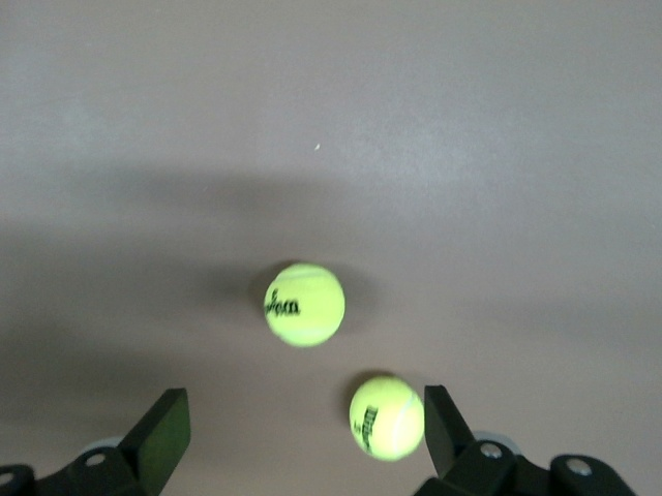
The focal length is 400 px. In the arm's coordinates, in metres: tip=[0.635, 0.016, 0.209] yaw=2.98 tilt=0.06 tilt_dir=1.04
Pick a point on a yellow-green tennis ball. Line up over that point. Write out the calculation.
Yellow-green tennis ball: pixel (304, 300)
Spot straight below the gripper: (321, 292)
Gap right in the picture ≈ -0.013 m
Gap up in the picture ≈ -0.004 m
Picture right, in the arm's axes = (cos(yaw), sin(yaw)) = (cos(2.98), sin(2.98)) = (-0.987, 0.161)
Picture up, in the arm's axes = (-sin(yaw), cos(yaw)) = (-0.161, -0.987)
Move = gap right × picture right + gap up × picture up = -0.013 × (-0.987, 0.161) + (-0.004) × (-0.161, -0.987) = (0.013, 0.002) m
New position = tip + move = (0.635, 0.016) + (0.013, 0.002) = (0.648, 0.018) m
Distance to move = √(0.013² + 0.002²) = 0.013 m
Lined up before the move (within 0.02 m)? 0.013 < 0.02, so yes
